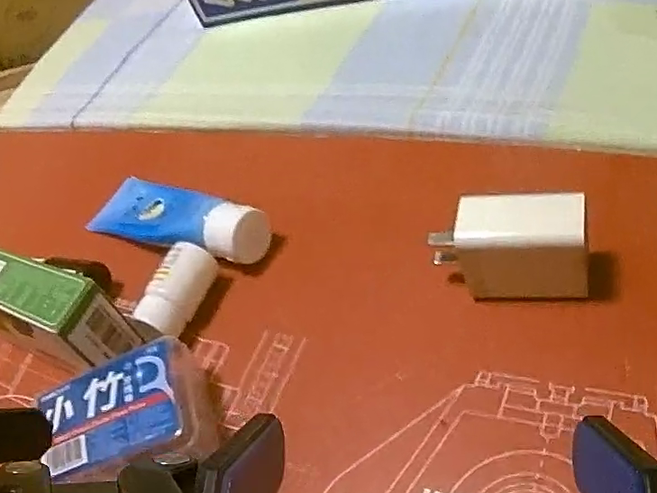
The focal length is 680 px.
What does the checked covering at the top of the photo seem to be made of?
Woven fabric
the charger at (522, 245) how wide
About 2.1 inches.
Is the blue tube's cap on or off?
The cap is on.
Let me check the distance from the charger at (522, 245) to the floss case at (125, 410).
About 6.8 inches.
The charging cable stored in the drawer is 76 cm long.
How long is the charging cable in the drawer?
76 cm
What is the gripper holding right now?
The gripper isn't holding anything.
